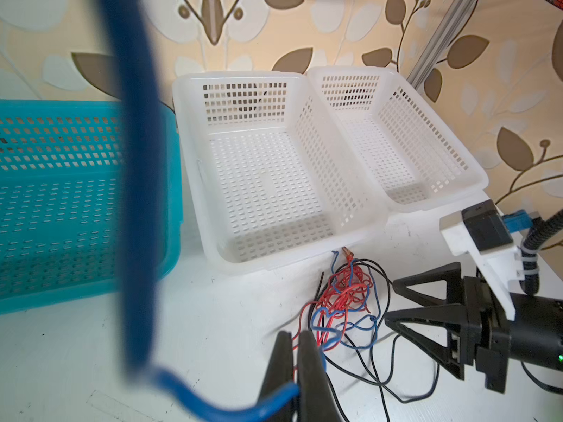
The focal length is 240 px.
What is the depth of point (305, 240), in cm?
41.0
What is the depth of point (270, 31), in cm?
45.1
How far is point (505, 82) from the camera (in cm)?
55.7
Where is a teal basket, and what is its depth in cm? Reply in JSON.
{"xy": [41, 161], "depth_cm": 35.6}
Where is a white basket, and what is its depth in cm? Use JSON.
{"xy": [283, 199], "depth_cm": 44.0}
